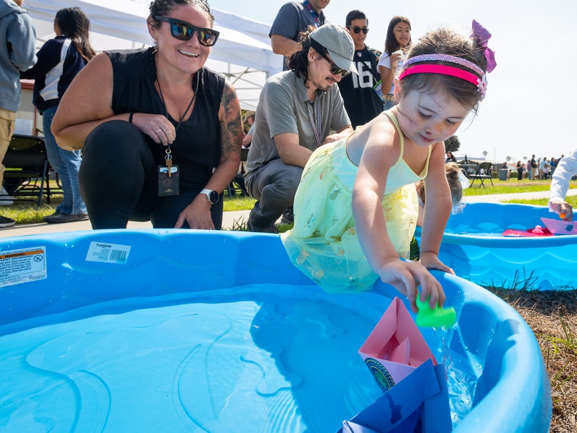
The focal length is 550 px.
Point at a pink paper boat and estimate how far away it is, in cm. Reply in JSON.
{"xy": [394, 346], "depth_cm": 82.0}
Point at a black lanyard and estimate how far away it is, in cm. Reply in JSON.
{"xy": [180, 121], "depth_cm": 143.7}
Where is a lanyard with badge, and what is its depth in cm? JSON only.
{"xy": [169, 167], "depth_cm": 140.8}
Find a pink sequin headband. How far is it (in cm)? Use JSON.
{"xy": [463, 62], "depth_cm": 102.7}
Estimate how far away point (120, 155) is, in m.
1.32
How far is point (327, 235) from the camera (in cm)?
123.5
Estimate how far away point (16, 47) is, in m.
1.89
